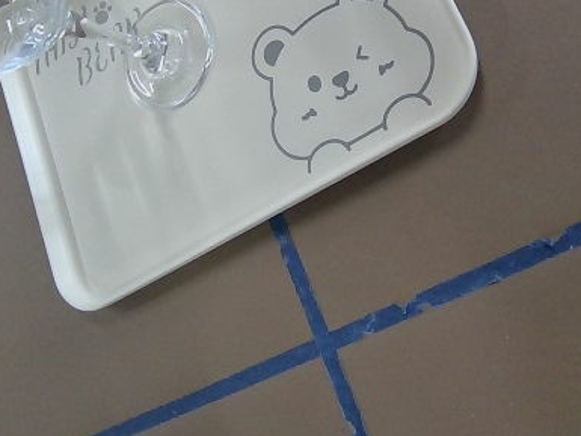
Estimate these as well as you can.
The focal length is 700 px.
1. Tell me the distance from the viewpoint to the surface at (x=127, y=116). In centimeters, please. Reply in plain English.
From the viewpoint of this photo, the surface at (x=127, y=116) is 45.5 cm away.
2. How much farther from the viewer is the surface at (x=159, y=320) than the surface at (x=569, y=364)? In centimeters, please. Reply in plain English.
The depth offset of the surface at (x=159, y=320) relative to the surface at (x=569, y=364) is 12.4 cm.
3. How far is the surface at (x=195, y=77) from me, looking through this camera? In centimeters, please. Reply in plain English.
Relative to the camera, the surface at (x=195, y=77) sits at a depth of 42.5 cm.
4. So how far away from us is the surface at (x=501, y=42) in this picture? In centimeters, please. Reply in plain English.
Along the camera's viewing axis, the surface at (x=501, y=42) is 33.2 cm out.
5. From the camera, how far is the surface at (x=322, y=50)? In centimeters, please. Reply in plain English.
The camera sees the surface at (x=322, y=50) at a depth of 38.1 cm.
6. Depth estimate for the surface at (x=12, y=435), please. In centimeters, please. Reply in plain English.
The surface at (x=12, y=435) appears at a camera distance of 50.6 cm.
